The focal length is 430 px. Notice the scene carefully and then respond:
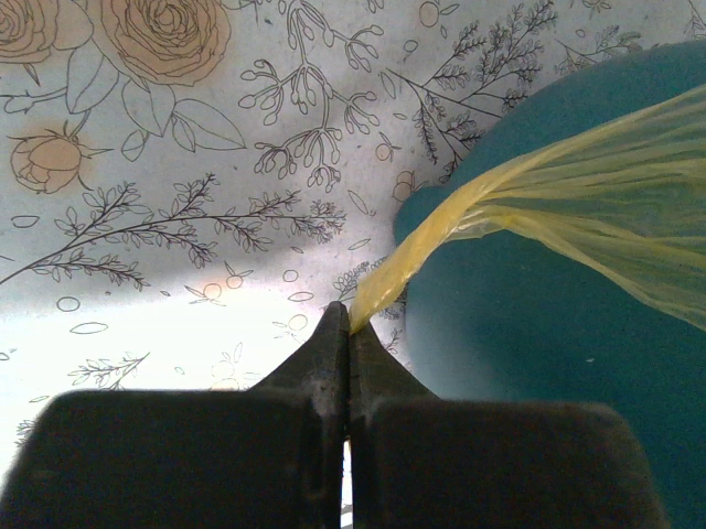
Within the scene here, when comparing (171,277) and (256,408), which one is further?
(171,277)

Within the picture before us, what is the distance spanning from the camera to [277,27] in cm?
14.5

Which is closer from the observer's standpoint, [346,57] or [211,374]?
[346,57]

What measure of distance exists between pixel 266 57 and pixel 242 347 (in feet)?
0.37

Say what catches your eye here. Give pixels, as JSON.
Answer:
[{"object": "bag", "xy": [462, 216]}]

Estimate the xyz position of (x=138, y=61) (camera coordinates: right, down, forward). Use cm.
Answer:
(-6.7, -6.6, 13.2)

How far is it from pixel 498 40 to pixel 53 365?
8.68 inches

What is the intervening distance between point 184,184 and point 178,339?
6.2cm

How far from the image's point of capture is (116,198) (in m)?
0.14

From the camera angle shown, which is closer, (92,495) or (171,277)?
(92,495)

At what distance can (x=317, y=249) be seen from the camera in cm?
18.3

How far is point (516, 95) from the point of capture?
0.20 metres

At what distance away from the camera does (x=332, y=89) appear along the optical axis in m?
0.16

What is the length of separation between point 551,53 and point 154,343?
0.717ft

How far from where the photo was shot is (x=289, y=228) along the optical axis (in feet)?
0.57

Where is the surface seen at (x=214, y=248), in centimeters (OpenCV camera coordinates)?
(-5.2, -0.9, 16.3)

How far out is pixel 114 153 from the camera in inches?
5.42

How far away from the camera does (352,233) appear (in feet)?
0.61
